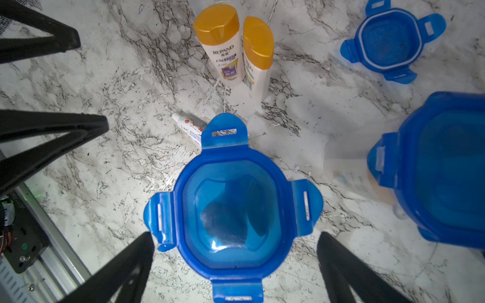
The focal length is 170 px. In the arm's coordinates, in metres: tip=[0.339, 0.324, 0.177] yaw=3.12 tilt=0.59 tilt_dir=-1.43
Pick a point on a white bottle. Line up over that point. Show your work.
White bottle: at (216, 23)
Going straight down, the gripper lands at: (240, 232)
Gap right in the image ≈ -0.024 m
Gap up in the image ≈ 0.162 m
Image right, in the arm's axes = (cos(yaw), sin(yaw)) = (cos(3.12), sin(3.12)) = (-1.000, 0.022)
Image up, in the arm's axes = (-sin(yaw), cos(yaw)) = (-0.022, -1.000)
Move = gap right · image right + gap up · image up = -0.024 · (-1.000, 0.022) + 0.162 · (-0.022, -1.000) = (0.020, -0.163) m
Goal = tip + move = (0.339, 0.324) + (0.020, -0.163) = (0.359, 0.161) m
Distance to move = √(0.020² + (-0.163)²) = 0.164 m
Lined up to begin with (within 0.02 m)? 0.164 ≥ 0.02, so no
